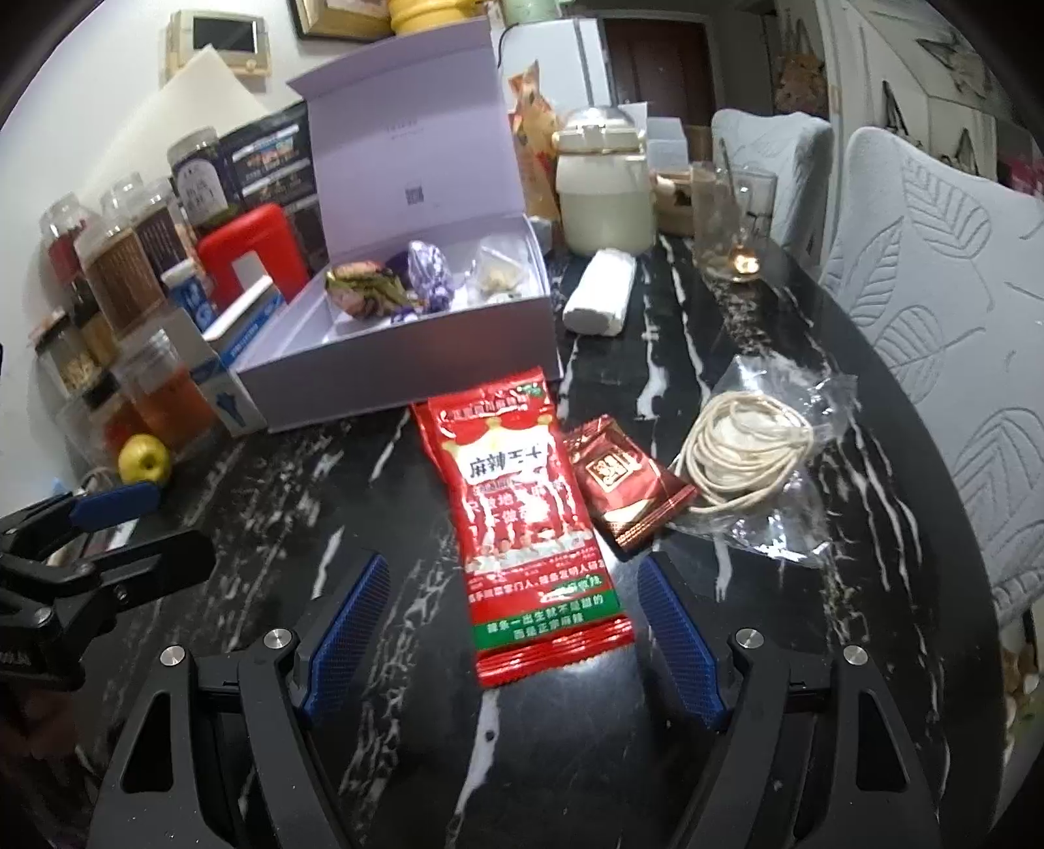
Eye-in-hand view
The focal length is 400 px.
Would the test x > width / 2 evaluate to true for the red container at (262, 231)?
no
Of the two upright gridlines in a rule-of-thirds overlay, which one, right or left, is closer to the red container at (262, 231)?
left
